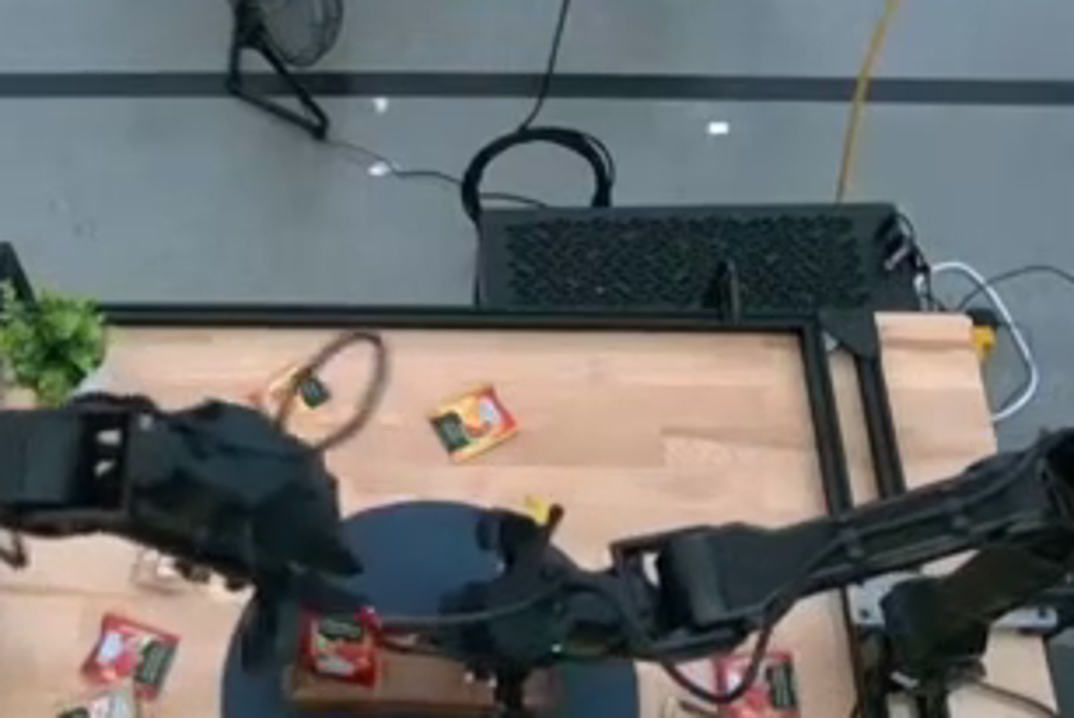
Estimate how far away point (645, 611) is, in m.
0.707
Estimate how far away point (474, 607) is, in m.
0.755
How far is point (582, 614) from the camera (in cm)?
67.4
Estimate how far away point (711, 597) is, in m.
0.697
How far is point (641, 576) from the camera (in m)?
0.715
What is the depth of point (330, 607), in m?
0.792
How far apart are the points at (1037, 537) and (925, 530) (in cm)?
6.2
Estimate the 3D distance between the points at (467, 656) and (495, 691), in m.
0.072
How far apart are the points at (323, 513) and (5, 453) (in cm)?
19.7
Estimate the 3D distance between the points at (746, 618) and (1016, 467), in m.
0.177
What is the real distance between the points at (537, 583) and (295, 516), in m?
0.158
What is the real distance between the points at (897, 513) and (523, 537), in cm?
26.6
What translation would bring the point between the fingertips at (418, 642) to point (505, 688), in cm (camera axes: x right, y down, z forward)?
6.1, 2.2, -7.2
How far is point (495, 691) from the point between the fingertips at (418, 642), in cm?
9.8
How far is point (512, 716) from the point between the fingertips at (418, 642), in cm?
11.7
